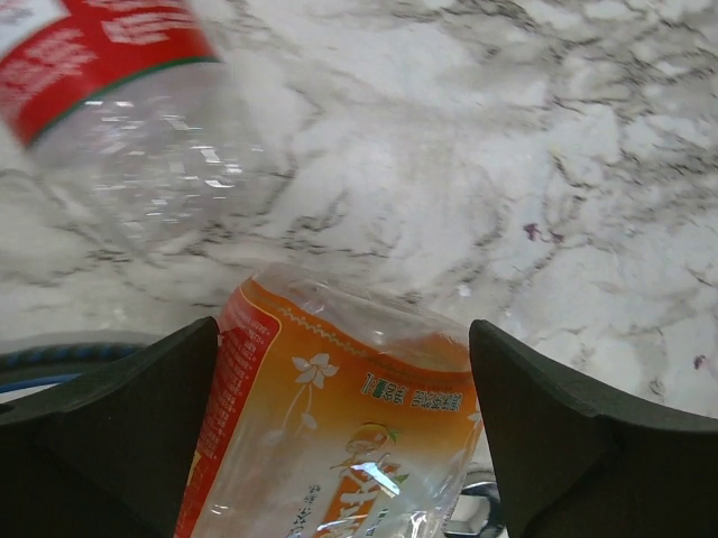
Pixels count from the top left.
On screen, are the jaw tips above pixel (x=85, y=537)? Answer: Yes.
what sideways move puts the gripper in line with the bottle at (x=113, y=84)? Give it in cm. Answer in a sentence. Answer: The left-right offset of the bottle at (x=113, y=84) with respect to the end effector is 5.5 centimetres to the left.
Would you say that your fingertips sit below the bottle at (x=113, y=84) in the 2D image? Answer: Yes.
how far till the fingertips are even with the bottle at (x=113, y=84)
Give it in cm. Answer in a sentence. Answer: The approach-axis offset between the TCP and the bottle at (x=113, y=84) is 2.5 centimetres.
